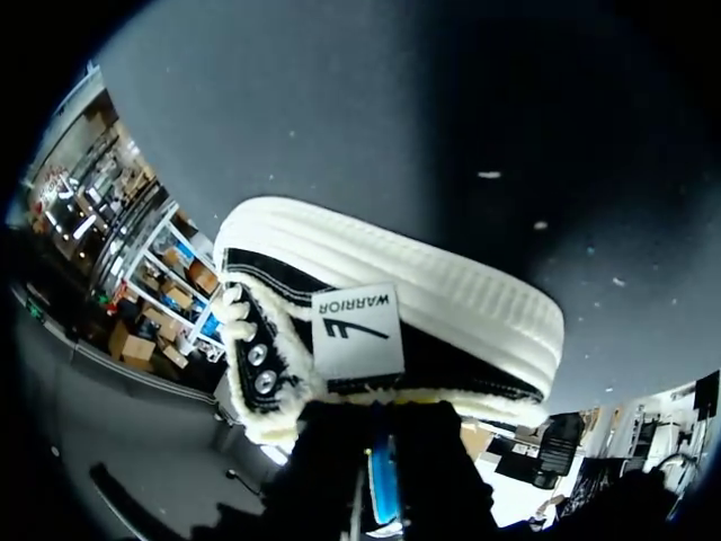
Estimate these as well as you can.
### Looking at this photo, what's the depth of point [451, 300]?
Close to 3.4 inches.

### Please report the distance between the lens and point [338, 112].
About 2.4 inches from the camera.

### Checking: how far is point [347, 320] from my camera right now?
Estimated at 3.6 inches.

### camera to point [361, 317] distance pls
It's 3.6 inches away.

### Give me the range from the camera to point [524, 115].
Estimated at 1.4 inches.

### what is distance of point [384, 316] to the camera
About 3.5 inches from the camera.

